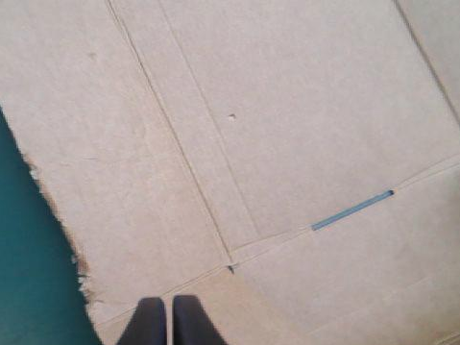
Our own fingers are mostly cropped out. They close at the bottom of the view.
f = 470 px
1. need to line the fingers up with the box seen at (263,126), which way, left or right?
Right
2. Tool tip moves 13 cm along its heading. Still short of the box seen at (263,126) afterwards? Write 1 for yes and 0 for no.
1
